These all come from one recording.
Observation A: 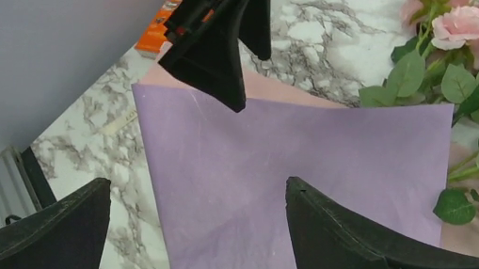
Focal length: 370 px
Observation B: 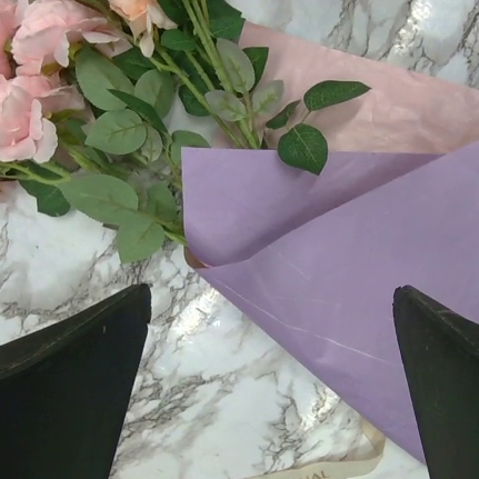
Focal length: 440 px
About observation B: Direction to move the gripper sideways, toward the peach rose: left.
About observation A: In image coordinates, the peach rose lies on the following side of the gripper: right.
